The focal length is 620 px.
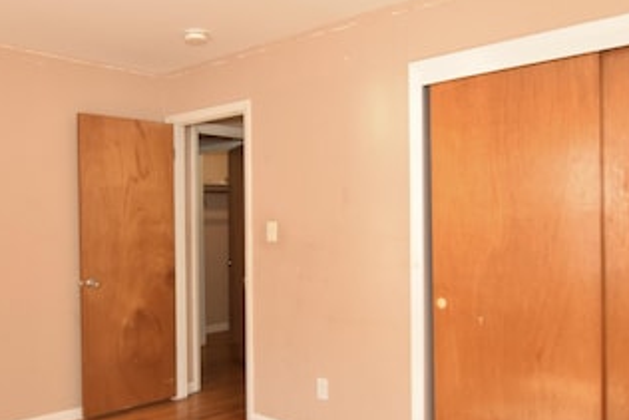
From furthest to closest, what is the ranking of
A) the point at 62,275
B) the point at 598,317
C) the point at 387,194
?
the point at 62,275 → the point at 387,194 → the point at 598,317

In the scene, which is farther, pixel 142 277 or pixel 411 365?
pixel 142 277

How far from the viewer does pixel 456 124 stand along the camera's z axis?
3144mm

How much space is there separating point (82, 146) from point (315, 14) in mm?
1755

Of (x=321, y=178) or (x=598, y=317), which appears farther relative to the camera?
(x=321, y=178)

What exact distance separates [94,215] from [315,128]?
5.33 ft

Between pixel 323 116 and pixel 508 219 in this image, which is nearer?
pixel 508 219

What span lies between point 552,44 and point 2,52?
10.0 ft

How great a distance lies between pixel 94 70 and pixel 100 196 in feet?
2.87

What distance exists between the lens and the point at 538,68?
2.92 m

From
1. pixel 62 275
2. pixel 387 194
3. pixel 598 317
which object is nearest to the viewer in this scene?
pixel 598 317

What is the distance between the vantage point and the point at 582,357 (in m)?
2.78

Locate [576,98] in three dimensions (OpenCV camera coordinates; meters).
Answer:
(1.08, -0.46, 2.82)

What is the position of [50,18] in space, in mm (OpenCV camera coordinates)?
(-1437, -1036, 3264)

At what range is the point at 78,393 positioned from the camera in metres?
3.98

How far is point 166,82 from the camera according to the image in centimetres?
462

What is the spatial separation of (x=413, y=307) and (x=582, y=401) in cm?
84

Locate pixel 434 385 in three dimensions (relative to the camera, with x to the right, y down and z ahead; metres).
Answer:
(0.60, 0.90, 3.23)

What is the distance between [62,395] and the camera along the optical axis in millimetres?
3895

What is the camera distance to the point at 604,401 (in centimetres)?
274

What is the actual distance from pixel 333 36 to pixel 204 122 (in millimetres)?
1400

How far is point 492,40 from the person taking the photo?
3.02 m

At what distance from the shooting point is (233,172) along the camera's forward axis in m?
5.72
